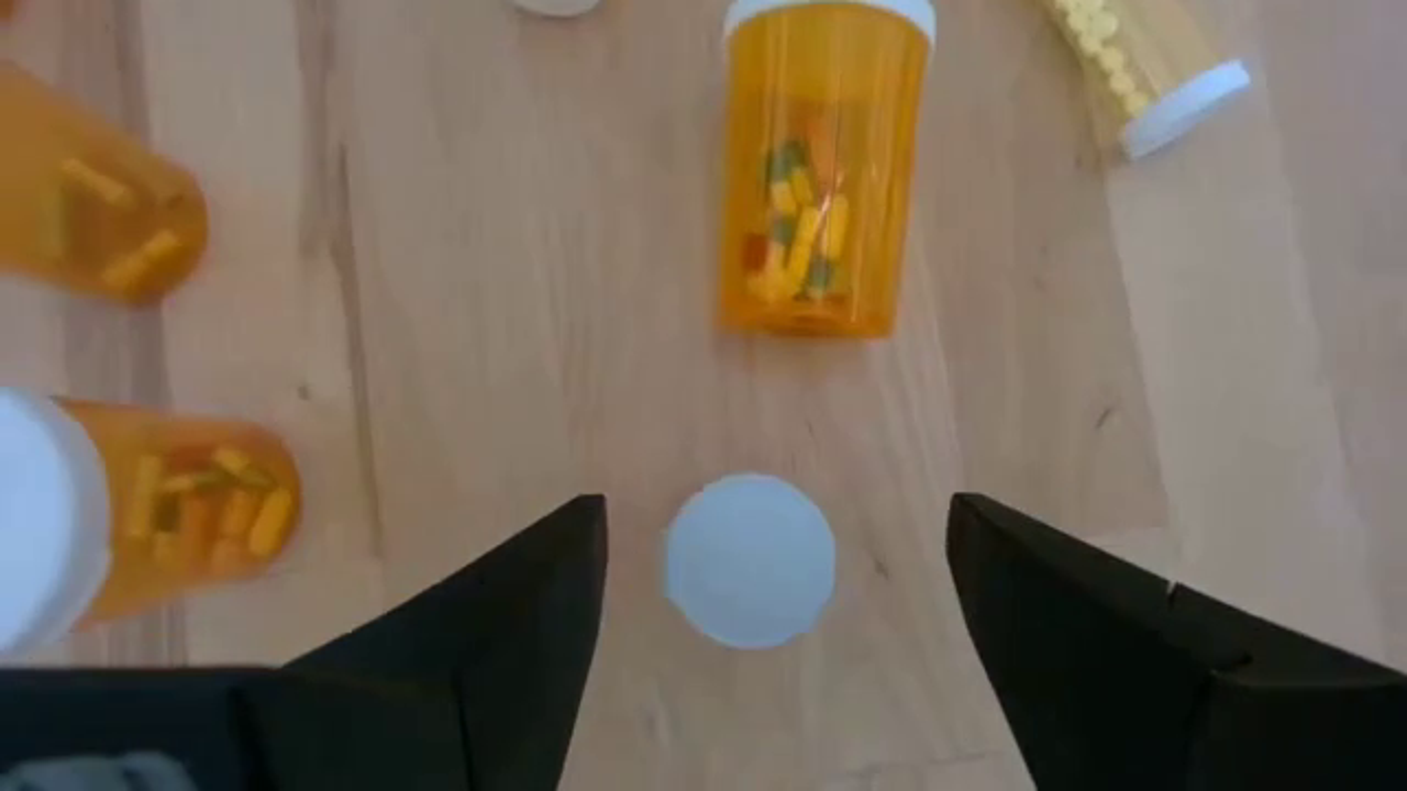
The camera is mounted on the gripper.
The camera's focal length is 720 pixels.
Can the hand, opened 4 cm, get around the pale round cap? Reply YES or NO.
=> YES
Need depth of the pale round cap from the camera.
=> 10.7 cm
